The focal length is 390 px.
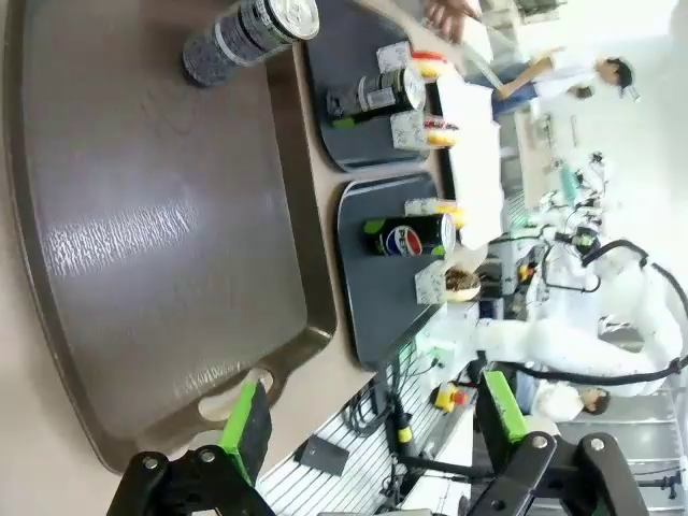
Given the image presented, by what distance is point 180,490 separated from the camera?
0.08 meters

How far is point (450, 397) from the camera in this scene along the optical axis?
115.3 cm

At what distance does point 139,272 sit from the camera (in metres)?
0.26

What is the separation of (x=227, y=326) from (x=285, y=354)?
0.255 feet

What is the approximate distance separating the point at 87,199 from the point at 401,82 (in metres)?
0.32

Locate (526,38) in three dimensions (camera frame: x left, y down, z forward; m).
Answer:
(-1.829, -2.514, 3.242)

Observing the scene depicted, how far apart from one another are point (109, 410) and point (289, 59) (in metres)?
0.36

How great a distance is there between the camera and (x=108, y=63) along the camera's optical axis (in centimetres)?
21.8

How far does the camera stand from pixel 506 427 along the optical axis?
9.7 centimetres

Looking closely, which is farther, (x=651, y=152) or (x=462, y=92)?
(x=651, y=152)

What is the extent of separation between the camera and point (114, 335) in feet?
0.79

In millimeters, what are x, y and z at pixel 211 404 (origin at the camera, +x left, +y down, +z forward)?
(122, 110, 311)

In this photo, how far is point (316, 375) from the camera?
1.470ft

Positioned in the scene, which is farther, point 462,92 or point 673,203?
point 673,203

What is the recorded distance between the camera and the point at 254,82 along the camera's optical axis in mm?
343

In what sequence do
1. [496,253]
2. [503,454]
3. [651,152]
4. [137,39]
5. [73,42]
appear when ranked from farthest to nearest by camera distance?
[651,152] > [496,253] > [137,39] > [73,42] > [503,454]

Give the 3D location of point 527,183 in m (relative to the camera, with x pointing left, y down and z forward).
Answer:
(-1.097, -0.592, 2.211)

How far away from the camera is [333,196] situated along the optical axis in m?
0.47

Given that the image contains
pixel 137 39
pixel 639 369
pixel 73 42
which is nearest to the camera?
pixel 73 42

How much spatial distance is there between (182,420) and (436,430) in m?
1.09

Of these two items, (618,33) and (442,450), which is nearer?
(442,450)

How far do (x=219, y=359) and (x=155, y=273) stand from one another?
0.323ft

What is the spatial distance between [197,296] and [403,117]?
0.43m
